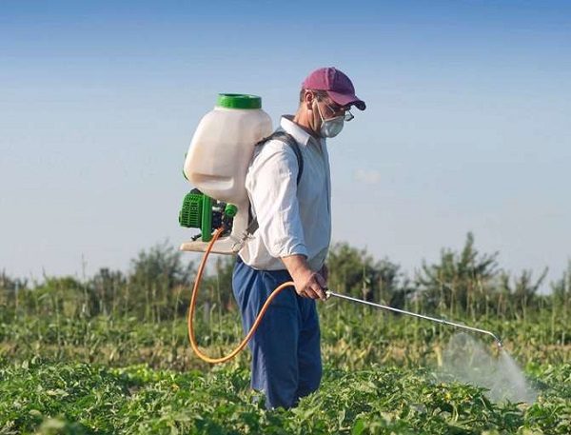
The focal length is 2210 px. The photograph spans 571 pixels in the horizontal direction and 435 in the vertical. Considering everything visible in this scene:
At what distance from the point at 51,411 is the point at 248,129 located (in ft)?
5.67

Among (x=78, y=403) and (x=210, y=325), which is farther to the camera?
(x=210, y=325)

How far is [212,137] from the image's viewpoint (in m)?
10.5

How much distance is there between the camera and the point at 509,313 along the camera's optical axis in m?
23.8

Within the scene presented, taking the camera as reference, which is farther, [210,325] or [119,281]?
[119,281]

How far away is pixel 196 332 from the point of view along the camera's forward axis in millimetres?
20041

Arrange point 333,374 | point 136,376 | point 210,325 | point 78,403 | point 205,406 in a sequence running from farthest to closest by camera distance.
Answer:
point 210,325
point 136,376
point 333,374
point 78,403
point 205,406

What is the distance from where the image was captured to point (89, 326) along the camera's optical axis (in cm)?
1946

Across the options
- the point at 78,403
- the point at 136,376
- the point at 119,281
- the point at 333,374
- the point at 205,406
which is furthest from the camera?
the point at 119,281

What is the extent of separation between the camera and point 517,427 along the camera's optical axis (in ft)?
28.6

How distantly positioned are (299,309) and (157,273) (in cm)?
1638

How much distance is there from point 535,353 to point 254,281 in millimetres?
8980

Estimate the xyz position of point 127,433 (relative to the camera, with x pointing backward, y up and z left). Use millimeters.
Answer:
(-8344, -814, 594)

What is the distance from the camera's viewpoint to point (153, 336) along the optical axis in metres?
19.9

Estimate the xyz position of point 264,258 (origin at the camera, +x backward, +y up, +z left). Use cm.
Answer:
(-1023, -19, 10)

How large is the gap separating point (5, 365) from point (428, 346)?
14.0 feet

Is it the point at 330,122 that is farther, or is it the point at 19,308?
the point at 19,308

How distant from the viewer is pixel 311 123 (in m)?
10.4

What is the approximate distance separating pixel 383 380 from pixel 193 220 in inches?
70.5

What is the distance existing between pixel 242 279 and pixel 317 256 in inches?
14.6

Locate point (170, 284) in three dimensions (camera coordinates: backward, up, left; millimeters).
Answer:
(-26747, -805, 1385)

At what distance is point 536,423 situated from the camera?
28.6 feet

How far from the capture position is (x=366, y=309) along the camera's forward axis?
21057mm
